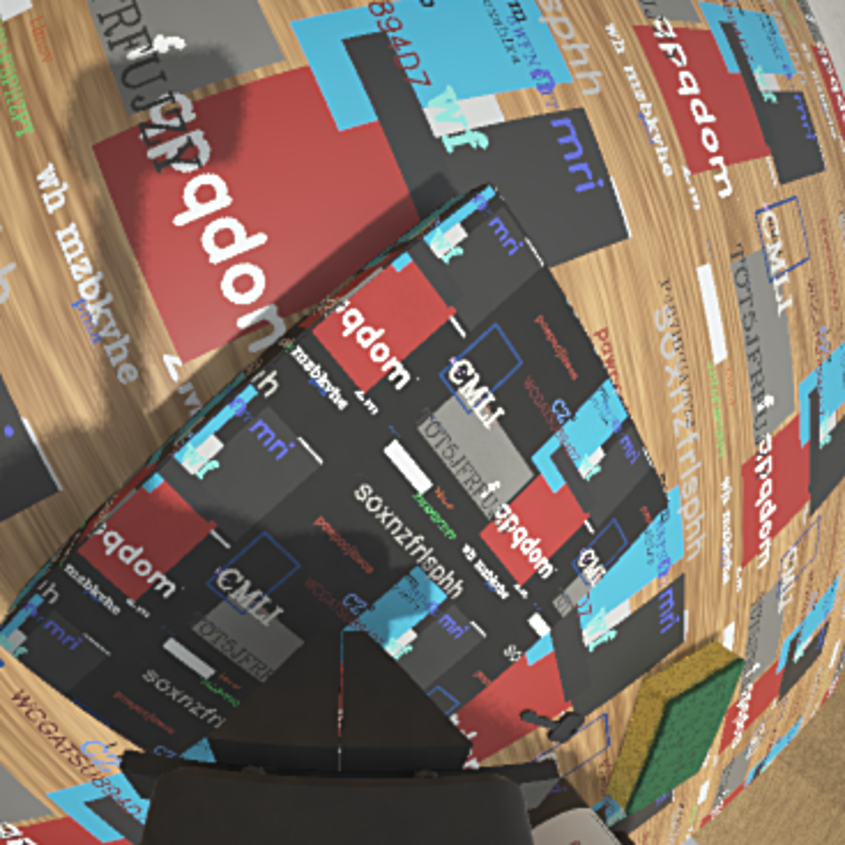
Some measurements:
Query: Is the sponge further left than the gripper is?
Result: Nope
Query: how far to the book from the fingertips
Result: 4.2 centimeters
Query: The key on the left side of the tool?
Result: Nope
Query: Can you tell me how I should move the hand, sideways, vertically and forward or back, to get to the point at 694,54?
Result: 17.9 centimeters to the right, then 20.9 centimeters up, then 15.3 centimeters forward
Query: In the photo, does the point at 825,452 appear to the left of the hand?
Result: Nope
Query: If the end effector travels 2 centimeters straight along where it's pointed, does it stop short of the key?
Result: Yep
Query: Relative to my gripper, is the point at 164,348 on the left or the right?
Result: Left
